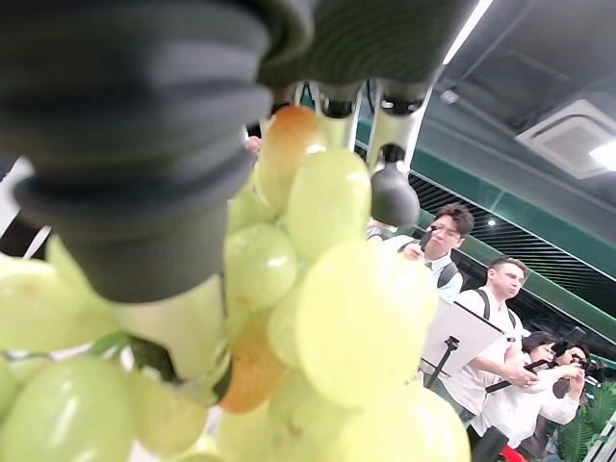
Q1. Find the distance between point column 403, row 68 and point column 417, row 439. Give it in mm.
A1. Approximately 102 millimeters.

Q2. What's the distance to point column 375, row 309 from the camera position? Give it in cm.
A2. Approximately 8.2 centimeters.

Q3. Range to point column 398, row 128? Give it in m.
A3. Approximately 0.124 meters.

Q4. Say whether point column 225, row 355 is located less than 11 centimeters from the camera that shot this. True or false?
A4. True.

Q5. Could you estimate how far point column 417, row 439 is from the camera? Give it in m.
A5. Approximately 0.078 meters.

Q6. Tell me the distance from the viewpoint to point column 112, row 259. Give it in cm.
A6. Approximately 5.1 centimeters.

